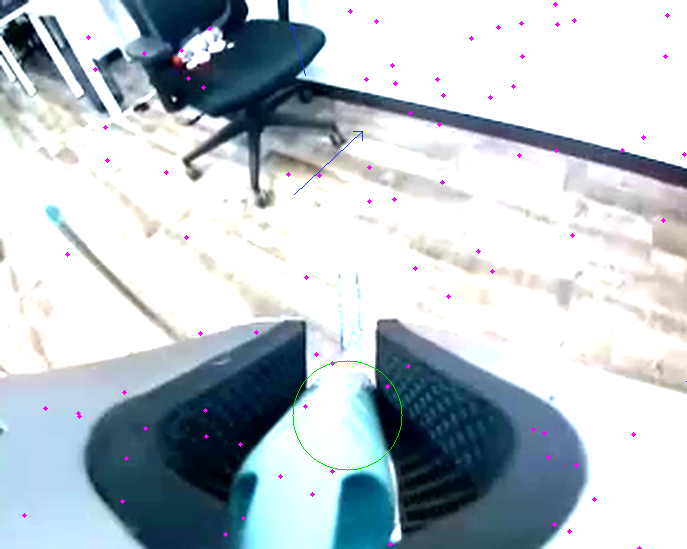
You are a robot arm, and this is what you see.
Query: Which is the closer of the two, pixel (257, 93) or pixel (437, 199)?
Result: Pixel (257, 93) sits closer.
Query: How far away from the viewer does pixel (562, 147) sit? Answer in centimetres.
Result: It's 110.6 centimetres away.
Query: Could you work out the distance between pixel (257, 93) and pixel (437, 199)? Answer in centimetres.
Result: The distance is about 67.4 centimetres.
